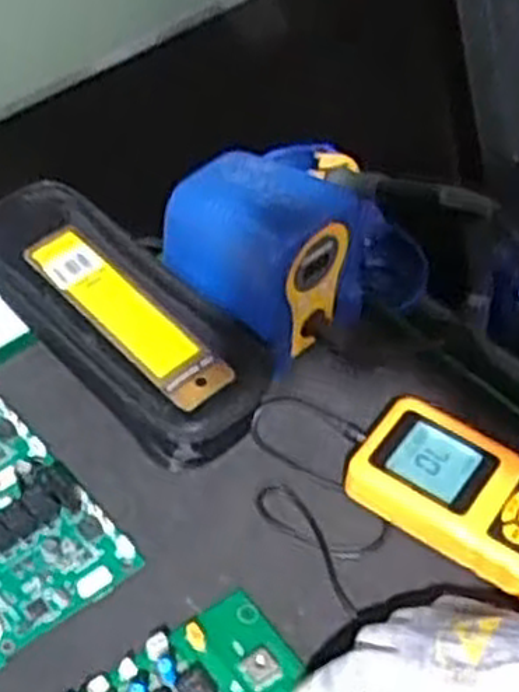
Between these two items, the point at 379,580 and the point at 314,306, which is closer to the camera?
the point at 379,580

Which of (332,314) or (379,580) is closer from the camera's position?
(379,580)

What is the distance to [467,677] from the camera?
0.442 meters

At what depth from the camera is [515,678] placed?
0.438 metres

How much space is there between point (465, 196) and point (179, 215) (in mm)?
168

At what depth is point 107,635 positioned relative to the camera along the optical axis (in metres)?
0.517

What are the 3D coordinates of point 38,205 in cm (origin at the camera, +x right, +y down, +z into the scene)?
(-14.8, -9.4, 65.7)

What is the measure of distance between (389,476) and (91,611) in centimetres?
18.0

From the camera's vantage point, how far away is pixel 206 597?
0.534 meters

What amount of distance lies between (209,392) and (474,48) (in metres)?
0.644

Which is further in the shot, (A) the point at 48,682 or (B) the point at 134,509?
(B) the point at 134,509

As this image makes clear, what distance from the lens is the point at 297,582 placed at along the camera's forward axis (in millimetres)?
540

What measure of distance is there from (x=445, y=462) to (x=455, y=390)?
78 millimetres

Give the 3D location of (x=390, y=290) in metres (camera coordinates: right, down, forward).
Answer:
(0.092, -0.038, 0.725)

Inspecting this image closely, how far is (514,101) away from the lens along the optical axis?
1.106 metres

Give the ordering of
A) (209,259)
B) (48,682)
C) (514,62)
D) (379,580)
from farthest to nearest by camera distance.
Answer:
(514,62) > (209,259) > (379,580) > (48,682)

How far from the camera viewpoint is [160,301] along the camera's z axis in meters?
0.618

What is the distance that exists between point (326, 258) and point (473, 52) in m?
0.560

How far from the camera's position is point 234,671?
50.3 cm

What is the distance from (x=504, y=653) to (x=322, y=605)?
0.379 feet

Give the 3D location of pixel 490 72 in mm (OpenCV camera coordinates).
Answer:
(236, -281, 1087)

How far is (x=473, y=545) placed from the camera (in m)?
0.535

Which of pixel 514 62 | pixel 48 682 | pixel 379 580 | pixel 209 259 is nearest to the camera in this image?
pixel 48 682
